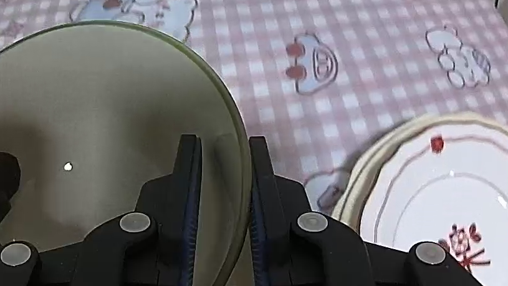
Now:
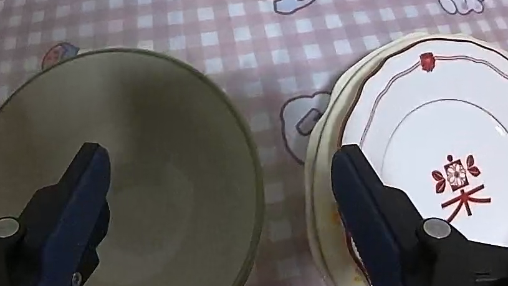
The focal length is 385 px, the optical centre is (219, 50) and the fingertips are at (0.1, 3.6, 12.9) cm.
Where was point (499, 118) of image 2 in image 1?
[501, 189]
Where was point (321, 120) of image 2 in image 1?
[342, 200]
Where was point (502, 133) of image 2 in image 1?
[502, 202]
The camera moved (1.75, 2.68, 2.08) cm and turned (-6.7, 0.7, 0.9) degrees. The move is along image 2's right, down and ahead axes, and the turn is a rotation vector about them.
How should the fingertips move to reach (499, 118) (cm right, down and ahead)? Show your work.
Same point in image 1: (501, 189)
Lens distortion: too large to triangulate
Depth by eye ≈ 20.3 cm
Right of the camera ≈ 18.6 cm
Down from the camera ≈ 4.5 cm
Offset = (right, down, depth) - fingertips = (18.6, 4.5, 20.3) - (0.1, 3.6, 12.9) = (18.5, 0.9, 7.4) cm
Would closing now pinch that exact spot? no
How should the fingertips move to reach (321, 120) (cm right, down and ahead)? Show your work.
Same point in image 1: (342, 200)
Lens distortion: too large to triangulate
Depth by eye ≈ 20.8 cm
Right of the camera ≈ 5.8 cm
Down from the camera ≈ 3.9 cm
Offset = (right, down, depth) - fingertips = (5.8, 3.9, 20.8) - (0.1, 3.6, 12.9) = (5.7, 0.3, 7.9) cm
Would closing now pinch that exact spot? no
